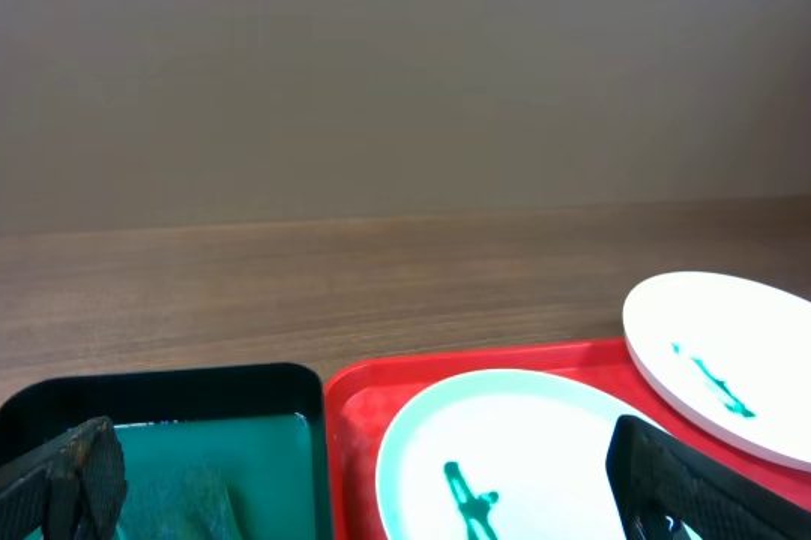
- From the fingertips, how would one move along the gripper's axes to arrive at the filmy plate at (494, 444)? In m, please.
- To get to the filmy plate at (494, 444): 0.080 m right, 0.160 m down and 0.156 m forward.
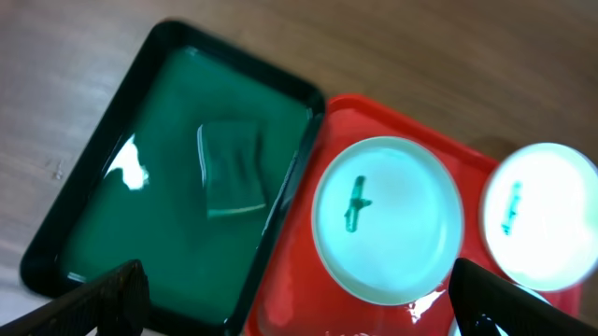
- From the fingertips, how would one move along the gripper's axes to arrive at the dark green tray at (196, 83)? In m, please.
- To get to the dark green tray at (196, 83): 0.110 m left, 0.012 m up and 0.258 m forward.
